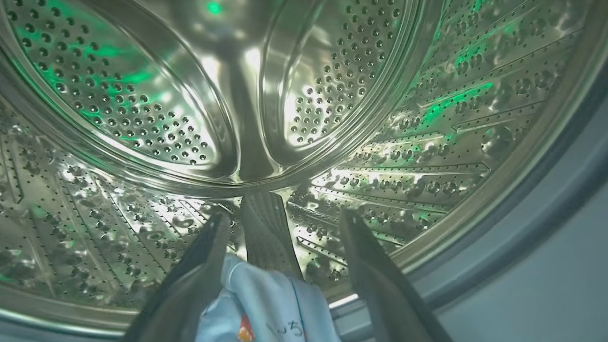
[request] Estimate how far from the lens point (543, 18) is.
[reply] about 23.5 cm
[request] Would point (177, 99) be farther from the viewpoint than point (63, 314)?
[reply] yes
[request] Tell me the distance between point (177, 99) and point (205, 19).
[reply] about 11.4 cm
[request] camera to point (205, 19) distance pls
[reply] about 29.4 cm
